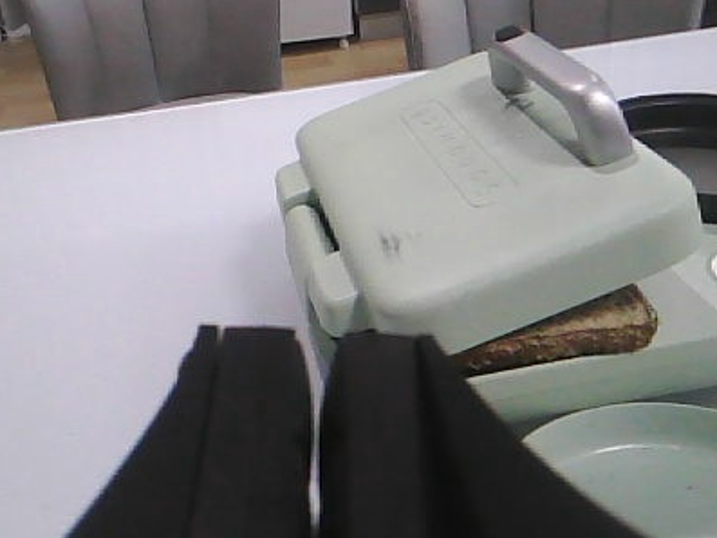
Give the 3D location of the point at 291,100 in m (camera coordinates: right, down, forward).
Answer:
(-0.070, -0.176, 0.912)

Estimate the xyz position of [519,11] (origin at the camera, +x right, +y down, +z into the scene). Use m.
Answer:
(0.266, -0.425, 1.445)

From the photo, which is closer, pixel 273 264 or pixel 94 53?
pixel 273 264

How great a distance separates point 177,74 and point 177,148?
39.88 inches

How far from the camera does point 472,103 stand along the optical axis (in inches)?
21.42

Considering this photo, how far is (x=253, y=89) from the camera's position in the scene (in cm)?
178.4

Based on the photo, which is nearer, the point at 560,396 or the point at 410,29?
the point at 560,396

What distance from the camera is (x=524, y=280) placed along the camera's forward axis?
0.407m

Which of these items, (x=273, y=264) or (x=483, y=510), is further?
(x=273, y=264)

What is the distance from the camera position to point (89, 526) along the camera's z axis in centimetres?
7.6

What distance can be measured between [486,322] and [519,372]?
0.034 metres

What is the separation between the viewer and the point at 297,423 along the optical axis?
0.095 metres

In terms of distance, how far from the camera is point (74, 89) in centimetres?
161.0

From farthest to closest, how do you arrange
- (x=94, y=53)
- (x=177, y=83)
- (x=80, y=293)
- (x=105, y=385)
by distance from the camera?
1. (x=177, y=83)
2. (x=94, y=53)
3. (x=80, y=293)
4. (x=105, y=385)

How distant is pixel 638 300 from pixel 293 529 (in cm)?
38.3

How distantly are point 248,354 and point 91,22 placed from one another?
1669 mm

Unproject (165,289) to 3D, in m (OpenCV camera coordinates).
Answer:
(-0.135, 0.014, 0.619)

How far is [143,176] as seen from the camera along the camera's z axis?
777mm

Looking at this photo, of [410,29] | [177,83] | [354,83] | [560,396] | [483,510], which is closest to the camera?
[483,510]

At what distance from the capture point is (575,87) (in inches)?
17.43

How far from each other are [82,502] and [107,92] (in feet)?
4.498

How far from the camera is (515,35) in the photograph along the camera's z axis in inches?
20.34

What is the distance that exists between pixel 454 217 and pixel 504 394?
8.9 cm
